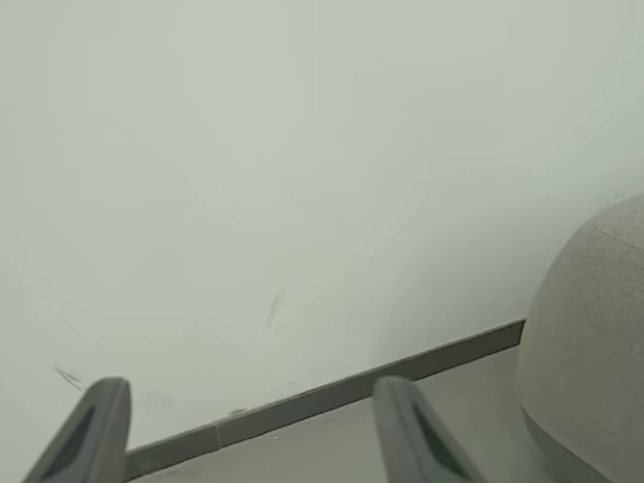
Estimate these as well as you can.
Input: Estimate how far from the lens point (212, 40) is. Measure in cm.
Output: roughly 64.8 cm
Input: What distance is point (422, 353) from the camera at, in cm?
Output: roughly 95.5 cm
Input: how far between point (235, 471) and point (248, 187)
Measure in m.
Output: roughly 0.374 m
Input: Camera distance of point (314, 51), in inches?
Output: roughly 27.7 in
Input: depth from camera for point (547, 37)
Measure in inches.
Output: roughly 33.1 in
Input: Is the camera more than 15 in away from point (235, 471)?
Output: yes
